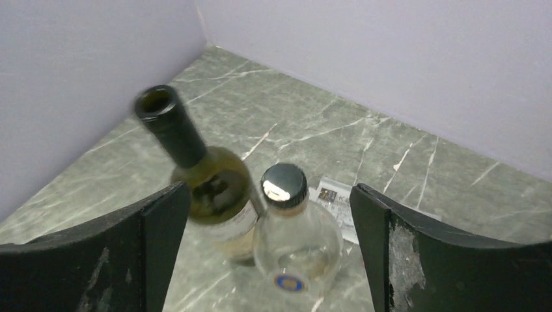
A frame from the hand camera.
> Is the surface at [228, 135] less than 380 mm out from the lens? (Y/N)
N.
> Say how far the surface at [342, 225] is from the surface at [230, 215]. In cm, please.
21.4 cm.
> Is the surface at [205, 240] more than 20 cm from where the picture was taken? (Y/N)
Y.
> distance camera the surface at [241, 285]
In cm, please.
37.9 cm.
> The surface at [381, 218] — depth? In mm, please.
107 mm.
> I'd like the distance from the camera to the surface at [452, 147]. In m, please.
0.456 m.
